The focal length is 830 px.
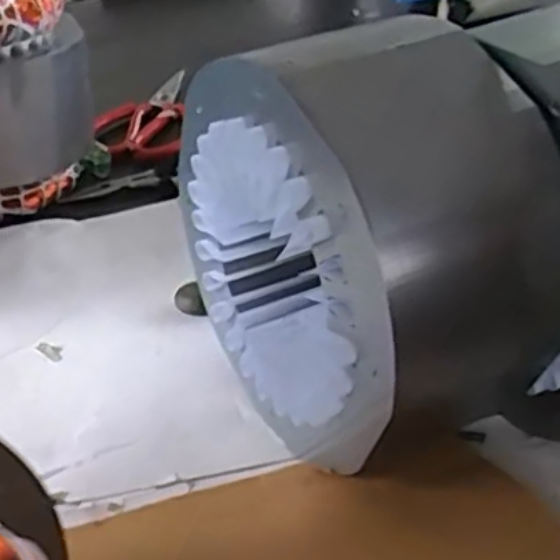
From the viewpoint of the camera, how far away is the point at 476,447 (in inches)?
13.21

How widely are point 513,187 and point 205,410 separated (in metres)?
0.161

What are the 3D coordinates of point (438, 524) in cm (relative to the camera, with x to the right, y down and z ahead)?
(5.5, 8.5, 28.9)

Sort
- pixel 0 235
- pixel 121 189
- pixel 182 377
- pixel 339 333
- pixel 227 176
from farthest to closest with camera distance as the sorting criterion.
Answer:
pixel 121 189
pixel 0 235
pixel 182 377
pixel 227 176
pixel 339 333

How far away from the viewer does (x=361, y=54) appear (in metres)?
0.277

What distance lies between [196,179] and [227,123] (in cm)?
4.4

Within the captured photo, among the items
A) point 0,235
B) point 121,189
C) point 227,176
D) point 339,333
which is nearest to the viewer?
point 339,333

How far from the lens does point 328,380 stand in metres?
0.288

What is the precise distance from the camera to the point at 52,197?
0.542 metres

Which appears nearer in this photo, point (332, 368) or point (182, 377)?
point (332, 368)

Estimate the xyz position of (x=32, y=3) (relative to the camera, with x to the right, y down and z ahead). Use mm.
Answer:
(-143, -159, 483)

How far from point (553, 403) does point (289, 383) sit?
10.3cm

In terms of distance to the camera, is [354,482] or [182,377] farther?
[182,377]

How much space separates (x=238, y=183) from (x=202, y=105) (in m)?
0.038

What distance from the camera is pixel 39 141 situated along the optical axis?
51.3 cm

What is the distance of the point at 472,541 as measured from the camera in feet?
0.929

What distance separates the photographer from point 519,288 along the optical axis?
283mm

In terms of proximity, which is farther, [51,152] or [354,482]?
[51,152]

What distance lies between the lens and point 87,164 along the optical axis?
0.583 m

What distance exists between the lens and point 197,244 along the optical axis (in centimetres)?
35.3

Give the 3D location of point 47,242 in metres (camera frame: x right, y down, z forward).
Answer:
(-0.141, -0.023, 0.499)

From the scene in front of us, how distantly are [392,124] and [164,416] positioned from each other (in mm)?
162

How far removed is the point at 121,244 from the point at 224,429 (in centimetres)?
18.7
